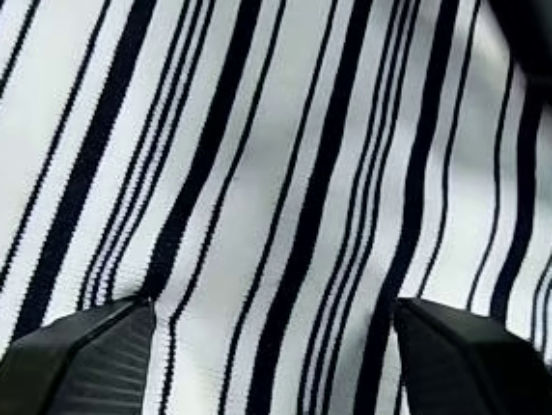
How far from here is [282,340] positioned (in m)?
0.10

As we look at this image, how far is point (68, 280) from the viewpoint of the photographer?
3.82 inches

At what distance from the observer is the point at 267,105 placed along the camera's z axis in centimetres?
11.7

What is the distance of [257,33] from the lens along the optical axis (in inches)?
4.72

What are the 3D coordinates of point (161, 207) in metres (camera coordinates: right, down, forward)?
(-0.020, 0.000, 0.106)

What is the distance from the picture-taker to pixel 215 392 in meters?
0.10

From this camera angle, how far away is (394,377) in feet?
0.35

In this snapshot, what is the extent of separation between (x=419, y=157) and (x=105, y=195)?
0.205 feet

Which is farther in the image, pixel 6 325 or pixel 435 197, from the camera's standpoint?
pixel 435 197

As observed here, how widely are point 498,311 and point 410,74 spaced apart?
52 mm

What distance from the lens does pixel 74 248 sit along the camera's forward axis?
0.323 feet

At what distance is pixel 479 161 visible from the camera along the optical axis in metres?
0.12

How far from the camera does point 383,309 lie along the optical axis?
4.31 inches

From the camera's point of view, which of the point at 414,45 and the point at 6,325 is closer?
the point at 6,325

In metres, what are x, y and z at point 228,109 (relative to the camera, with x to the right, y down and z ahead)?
(-0.009, -0.018, 0.114)

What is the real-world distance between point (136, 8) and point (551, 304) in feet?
0.33

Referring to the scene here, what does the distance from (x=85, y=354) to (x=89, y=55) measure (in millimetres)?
60

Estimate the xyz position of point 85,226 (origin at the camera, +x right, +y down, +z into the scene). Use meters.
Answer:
(-0.032, 0.003, 0.100)
